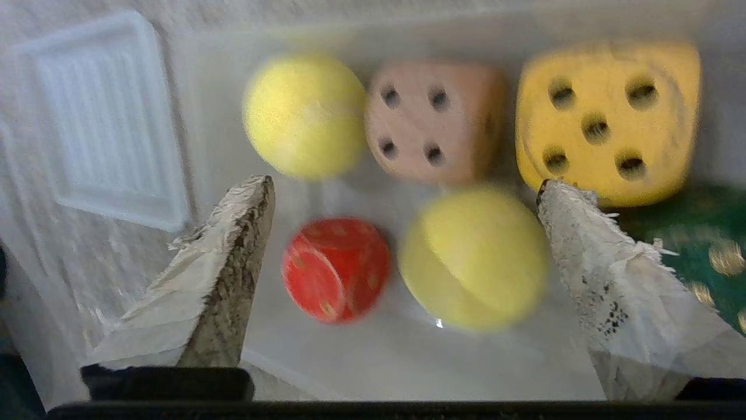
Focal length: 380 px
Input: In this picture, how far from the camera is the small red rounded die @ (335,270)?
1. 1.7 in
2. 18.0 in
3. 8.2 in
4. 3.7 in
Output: 3. 8.2 in
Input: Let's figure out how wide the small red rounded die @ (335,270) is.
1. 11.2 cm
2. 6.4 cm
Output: 2. 6.4 cm
